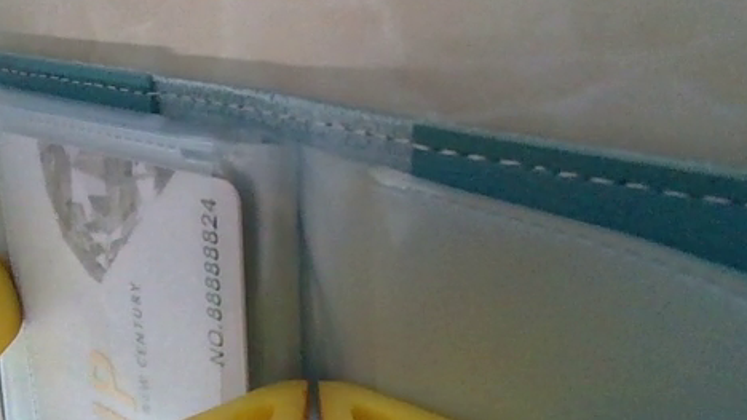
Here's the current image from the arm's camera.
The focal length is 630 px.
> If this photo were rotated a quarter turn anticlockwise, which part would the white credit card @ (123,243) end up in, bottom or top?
Bottom.
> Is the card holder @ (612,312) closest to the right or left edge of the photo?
Right.
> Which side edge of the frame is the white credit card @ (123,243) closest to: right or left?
Left.
